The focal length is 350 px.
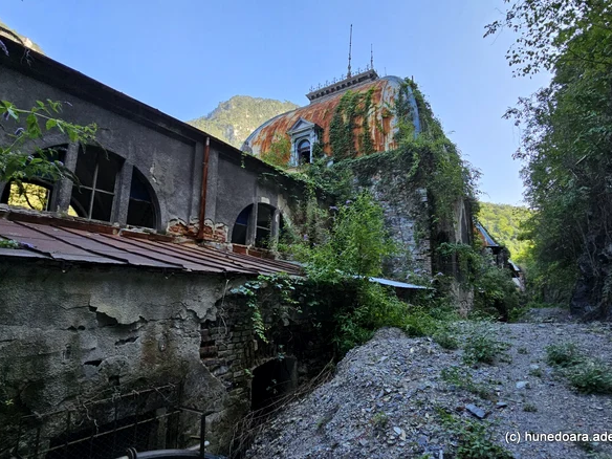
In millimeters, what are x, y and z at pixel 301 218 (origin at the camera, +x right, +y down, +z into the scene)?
(-146, -351, 10823)

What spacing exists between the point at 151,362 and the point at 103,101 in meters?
5.30

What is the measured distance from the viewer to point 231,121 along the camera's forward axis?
174 ft

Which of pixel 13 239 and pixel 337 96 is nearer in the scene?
pixel 13 239

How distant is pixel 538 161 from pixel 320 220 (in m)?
7.84

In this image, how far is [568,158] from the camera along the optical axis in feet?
29.4

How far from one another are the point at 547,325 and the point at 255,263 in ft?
21.0

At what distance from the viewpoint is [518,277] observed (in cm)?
3502

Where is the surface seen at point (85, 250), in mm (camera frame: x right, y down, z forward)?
(-2399, 231, 3799)

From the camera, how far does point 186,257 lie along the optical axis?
5.08m

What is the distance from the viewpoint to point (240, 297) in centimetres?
477

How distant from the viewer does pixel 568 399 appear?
3444 mm

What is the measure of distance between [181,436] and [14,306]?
2223mm

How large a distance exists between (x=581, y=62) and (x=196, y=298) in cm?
855

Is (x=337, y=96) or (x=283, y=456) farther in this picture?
(x=337, y=96)

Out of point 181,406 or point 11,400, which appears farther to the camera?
point 181,406

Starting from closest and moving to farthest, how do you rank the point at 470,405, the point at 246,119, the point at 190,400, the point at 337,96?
the point at 470,405
the point at 190,400
the point at 337,96
the point at 246,119

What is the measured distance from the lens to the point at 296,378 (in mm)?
5660

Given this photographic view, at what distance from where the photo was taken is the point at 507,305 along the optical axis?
15.2 m

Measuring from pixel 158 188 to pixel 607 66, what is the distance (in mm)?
9172

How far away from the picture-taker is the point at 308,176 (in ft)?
42.0

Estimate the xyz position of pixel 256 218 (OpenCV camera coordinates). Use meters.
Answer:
(-1.35, -0.31, 9.42)

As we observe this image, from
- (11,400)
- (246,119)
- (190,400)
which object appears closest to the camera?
(11,400)
